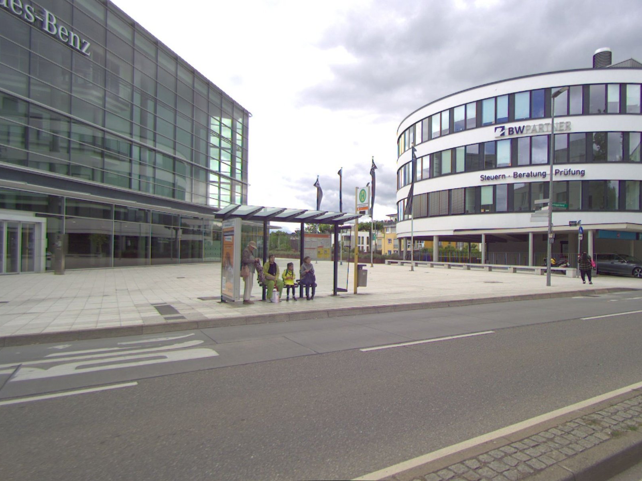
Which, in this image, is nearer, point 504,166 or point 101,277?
point 101,277

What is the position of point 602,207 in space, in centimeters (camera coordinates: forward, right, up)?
(2961, 2205, 247)

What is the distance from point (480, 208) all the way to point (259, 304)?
28.5 metres

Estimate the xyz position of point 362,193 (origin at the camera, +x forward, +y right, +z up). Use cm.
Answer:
(1281, 136, 149)

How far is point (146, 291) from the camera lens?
14065 mm

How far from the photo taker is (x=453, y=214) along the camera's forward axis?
3550 centimetres

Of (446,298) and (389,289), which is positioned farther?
(389,289)

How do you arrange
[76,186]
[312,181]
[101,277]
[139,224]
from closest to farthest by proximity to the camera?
[101,277] → [76,186] → [312,181] → [139,224]

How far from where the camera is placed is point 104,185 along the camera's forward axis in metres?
26.3

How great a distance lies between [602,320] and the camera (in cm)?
826

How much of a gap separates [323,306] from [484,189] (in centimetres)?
2847

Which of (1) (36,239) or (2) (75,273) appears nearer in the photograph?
(2) (75,273)

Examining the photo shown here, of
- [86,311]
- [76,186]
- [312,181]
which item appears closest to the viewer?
[86,311]

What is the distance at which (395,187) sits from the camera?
46.2m

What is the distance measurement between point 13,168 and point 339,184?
23.7m

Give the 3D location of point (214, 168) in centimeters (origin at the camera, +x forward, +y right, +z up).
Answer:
(3862, -1009, 662)

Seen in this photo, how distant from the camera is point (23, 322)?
26.3ft

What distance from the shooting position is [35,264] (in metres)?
21.2

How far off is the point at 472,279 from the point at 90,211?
4727cm

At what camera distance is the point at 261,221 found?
11.8 metres

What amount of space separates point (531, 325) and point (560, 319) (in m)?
1.17

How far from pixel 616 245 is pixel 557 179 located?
23.3ft

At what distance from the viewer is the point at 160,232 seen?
5826 centimetres
